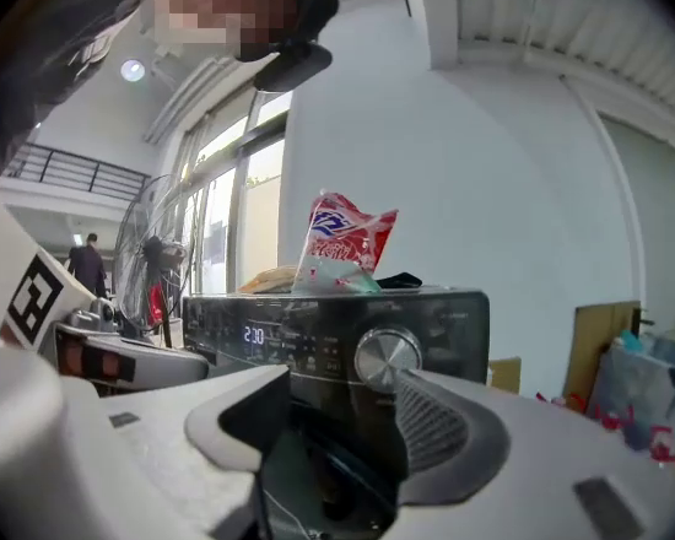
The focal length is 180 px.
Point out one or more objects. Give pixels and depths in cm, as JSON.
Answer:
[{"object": "dial", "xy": [387, 356], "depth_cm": 16.3}]

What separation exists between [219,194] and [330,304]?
275.1 centimetres

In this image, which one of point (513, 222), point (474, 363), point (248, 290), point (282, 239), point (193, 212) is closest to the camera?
point (474, 363)

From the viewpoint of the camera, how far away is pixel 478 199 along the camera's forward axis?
2.562 ft

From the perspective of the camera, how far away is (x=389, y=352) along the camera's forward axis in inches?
6.44

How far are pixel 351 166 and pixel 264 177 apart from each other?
4.062ft

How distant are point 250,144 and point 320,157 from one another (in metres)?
1.449

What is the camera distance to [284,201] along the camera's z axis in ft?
4.056

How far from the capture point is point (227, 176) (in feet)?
7.080

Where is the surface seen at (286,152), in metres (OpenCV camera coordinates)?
(-0.393, -0.895, 1.283)

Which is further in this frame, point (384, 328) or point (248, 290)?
point (248, 290)

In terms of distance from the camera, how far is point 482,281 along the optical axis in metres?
0.753

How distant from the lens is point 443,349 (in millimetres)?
156

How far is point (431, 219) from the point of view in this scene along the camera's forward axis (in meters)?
0.870

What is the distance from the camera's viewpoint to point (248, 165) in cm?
199.8

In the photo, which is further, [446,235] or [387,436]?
[446,235]

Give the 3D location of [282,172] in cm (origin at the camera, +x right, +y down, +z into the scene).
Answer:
(-40.5, -71.9, 127.3)

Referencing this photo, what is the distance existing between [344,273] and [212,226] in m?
2.565
